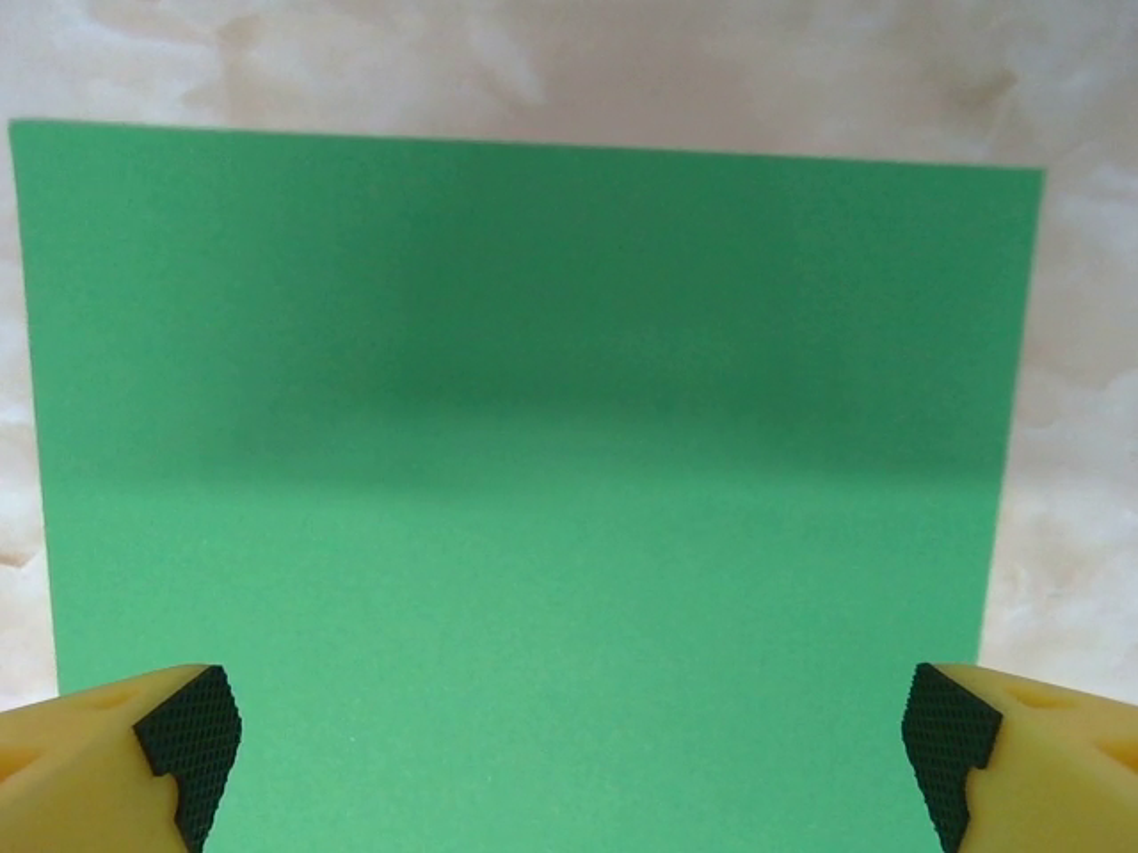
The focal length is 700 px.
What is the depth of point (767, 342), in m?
0.134
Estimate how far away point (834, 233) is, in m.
0.131
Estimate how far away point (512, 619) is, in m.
0.143
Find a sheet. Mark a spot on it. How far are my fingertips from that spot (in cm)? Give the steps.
Where the fingertips would meet: at (573, 698), depth ≈ 9.3 cm
Sheet: at (534, 445), depth ≈ 13.7 cm
Ahead = object depth - fingertip depth = 13.7 - 9.3 = 4.4 cm
Right of the fingertips ≈ -0.7 cm
Down from the fingertips ≈ -3.3 cm
Total distance = √(ahead² + right² + down²) = √(4.4² + (-0.7)² + (-3.3)²) = 5.5 cm
